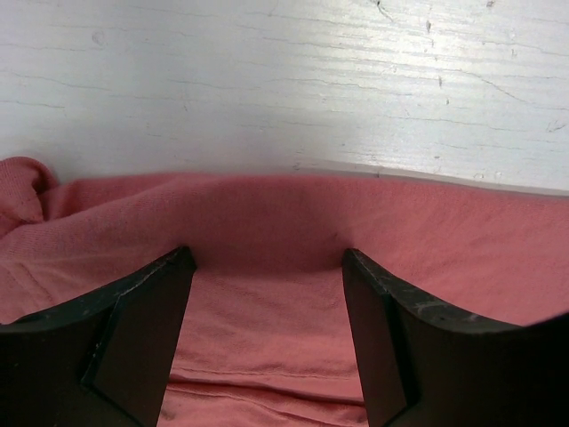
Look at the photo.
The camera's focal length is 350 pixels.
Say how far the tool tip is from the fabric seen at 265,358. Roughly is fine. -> 6 cm
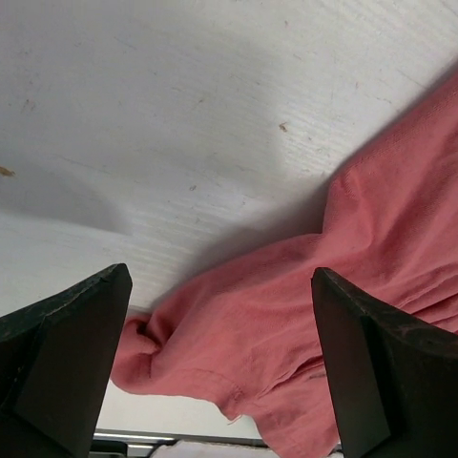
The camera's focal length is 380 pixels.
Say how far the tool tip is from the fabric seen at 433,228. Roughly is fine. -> 10 cm
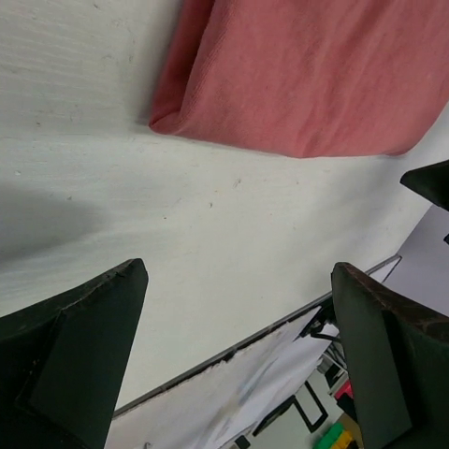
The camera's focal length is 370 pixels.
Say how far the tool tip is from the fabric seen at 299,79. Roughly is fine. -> 9 cm
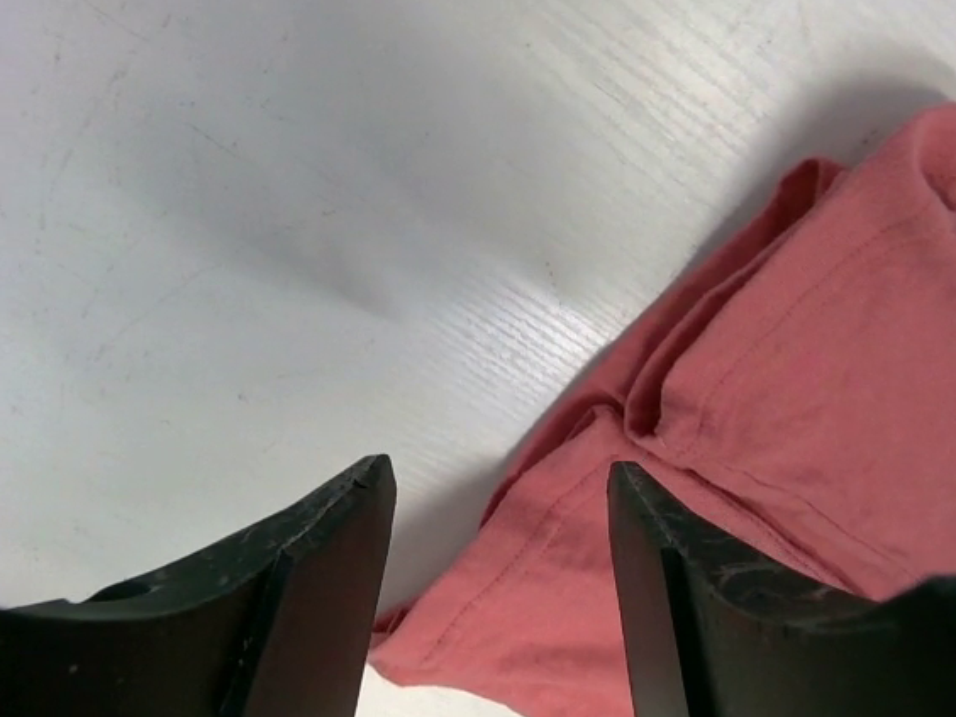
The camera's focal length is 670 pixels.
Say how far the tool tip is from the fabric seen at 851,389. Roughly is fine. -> 12 cm
